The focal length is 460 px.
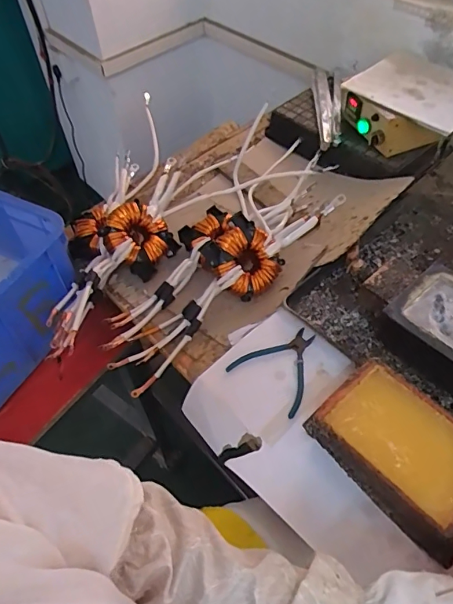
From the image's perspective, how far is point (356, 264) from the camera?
0.79 metres

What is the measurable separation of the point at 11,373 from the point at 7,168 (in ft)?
4.60

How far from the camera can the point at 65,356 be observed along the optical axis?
0.81 meters

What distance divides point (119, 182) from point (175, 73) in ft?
1.79

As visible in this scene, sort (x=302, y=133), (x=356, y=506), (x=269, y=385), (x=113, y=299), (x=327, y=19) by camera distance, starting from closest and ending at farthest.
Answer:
(x=356, y=506), (x=269, y=385), (x=113, y=299), (x=302, y=133), (x=327, y=19)

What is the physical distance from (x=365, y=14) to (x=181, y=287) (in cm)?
79.5

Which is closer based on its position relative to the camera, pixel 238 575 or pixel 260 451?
pixel 238 575

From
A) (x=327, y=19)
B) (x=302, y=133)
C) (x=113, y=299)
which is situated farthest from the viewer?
(x=327, y=19)

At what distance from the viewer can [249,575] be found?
1.251ft

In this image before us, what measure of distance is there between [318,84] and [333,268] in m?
0.56

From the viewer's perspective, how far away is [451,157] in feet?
3.36

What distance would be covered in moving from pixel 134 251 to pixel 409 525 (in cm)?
59.4

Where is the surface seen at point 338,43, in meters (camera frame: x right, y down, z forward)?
(0.288, -0.667, 1.193)

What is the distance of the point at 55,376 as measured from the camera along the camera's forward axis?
81.0 cm

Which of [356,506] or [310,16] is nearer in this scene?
[356,506]

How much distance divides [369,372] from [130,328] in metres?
0.40

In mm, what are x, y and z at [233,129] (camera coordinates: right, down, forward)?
(16, -416, 1116)

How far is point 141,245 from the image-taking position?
2.822 ft

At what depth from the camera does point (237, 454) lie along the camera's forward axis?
64.7 cm

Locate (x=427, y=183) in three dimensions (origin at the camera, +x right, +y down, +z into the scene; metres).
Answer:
(0.424, -0.250, 0.974)

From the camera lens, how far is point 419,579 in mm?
399

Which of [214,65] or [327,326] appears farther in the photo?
[214,65]

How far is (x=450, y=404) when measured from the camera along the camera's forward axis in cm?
66.3
